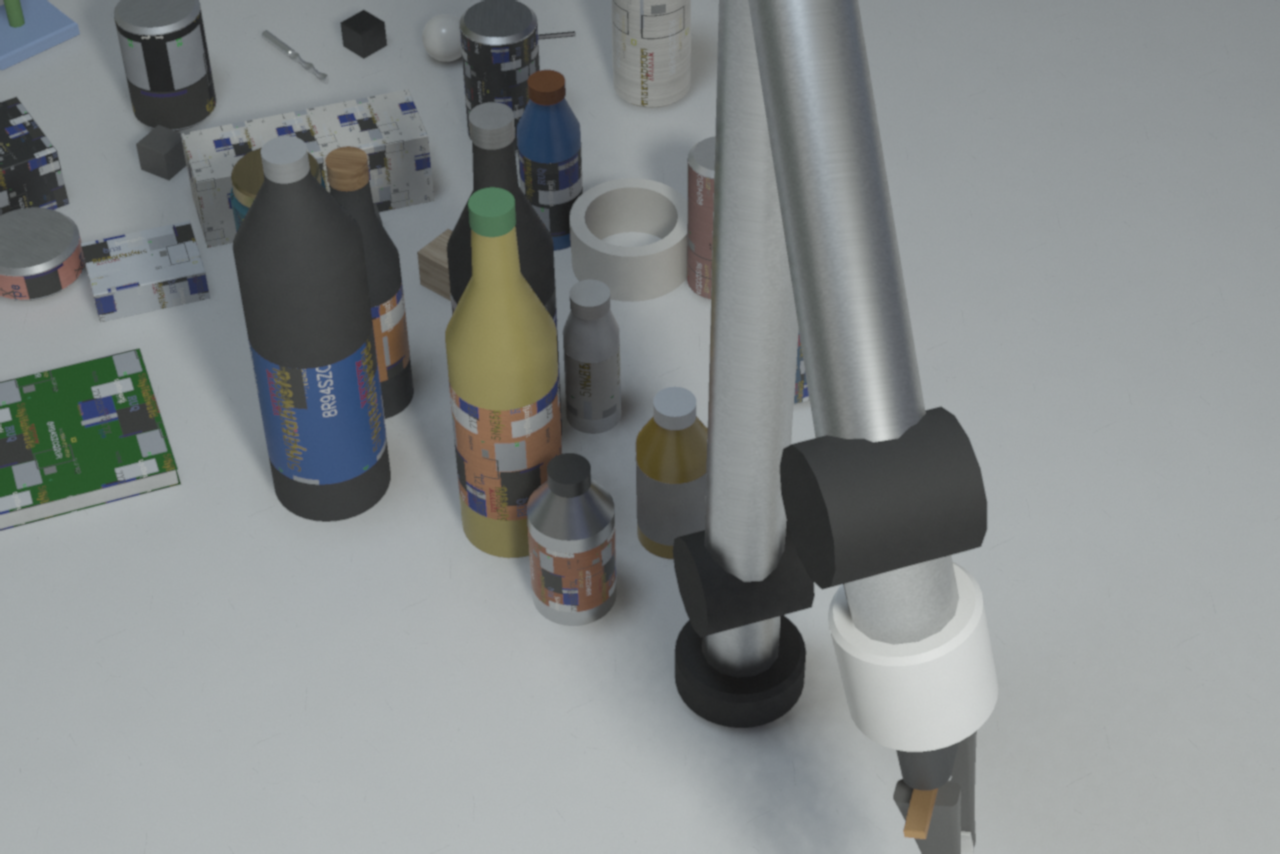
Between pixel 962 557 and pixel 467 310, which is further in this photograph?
pixel 962 557

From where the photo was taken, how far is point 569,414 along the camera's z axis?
5.812 feet

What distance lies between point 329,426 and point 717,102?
51.3 cm

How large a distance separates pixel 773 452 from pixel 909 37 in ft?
2.746

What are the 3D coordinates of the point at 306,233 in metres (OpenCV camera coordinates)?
(-0.221, -0.128, 1.538)

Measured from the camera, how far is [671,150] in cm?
202.0

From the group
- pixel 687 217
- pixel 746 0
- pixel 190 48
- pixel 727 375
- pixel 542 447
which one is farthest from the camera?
pixel 190 48

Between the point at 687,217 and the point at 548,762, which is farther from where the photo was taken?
the point at 687,217

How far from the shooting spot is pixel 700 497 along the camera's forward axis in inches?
64.67

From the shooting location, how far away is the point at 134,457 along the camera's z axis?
1734mm

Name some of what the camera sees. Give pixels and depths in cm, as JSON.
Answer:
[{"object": "box", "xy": [145, 271], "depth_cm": 186.6}]

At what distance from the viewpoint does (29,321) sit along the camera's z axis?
186.9 centimetres

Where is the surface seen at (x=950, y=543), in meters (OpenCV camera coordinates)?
(0.140, 0.053, 1.044)

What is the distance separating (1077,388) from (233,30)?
86.9 centimetres

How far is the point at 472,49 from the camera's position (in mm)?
1946

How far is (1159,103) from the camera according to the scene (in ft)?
6.763

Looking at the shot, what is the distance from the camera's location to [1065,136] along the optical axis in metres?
2.029

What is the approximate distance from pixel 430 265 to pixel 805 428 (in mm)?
337
